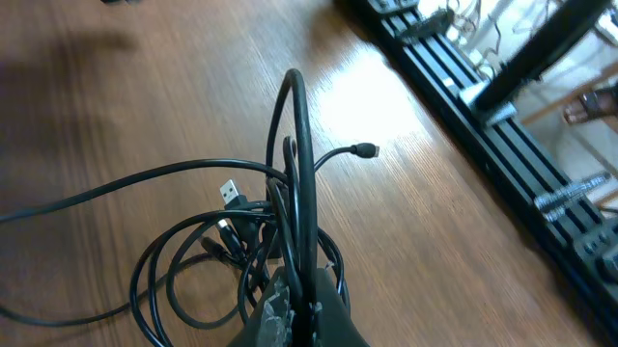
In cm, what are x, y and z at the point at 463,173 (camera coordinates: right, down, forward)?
(15.5, 0.0, 31.5)

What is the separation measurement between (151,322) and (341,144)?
0.22 metres

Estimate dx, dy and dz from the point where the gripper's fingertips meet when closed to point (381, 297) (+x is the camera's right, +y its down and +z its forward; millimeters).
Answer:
(60, 67, 159)

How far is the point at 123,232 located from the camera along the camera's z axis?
0.829 feet

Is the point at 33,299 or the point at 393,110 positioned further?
the point at 393,110

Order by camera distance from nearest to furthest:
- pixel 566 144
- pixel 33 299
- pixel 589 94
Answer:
pixel 33 299, pixel 589 94, pixel 566 144

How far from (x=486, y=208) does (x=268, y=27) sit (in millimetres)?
310

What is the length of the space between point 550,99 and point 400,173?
1551 mm

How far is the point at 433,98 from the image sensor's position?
1.126 feet

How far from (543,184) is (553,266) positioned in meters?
0.08

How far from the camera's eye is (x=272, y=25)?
0.37 metres

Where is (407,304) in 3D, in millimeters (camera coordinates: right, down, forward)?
(80, 106, 254)

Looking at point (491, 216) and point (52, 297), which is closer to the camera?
point (52, 297)

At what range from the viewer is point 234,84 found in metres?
0.33

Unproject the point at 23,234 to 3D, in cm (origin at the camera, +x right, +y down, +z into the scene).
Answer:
(-22.4, 4.8, 24.3)

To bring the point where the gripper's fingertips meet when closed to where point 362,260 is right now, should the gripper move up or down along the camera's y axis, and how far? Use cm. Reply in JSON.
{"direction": "down", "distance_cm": 4.0}

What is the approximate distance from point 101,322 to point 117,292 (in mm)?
21

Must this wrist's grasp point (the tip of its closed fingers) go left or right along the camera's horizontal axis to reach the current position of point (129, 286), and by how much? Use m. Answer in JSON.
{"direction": "left", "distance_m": 0.135}

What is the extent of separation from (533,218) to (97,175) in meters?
0.39

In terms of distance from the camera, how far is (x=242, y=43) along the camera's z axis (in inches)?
14.01

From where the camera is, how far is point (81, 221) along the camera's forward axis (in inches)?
9.95

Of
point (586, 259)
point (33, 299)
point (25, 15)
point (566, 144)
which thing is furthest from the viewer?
point (566, 144)

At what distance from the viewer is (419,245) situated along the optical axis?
277 millimetres

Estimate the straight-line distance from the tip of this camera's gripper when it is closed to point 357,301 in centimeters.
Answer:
17.4

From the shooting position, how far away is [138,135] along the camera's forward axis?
29.1 centimetres

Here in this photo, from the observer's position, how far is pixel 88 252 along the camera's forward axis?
243mm

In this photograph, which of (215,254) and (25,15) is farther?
(25,15)
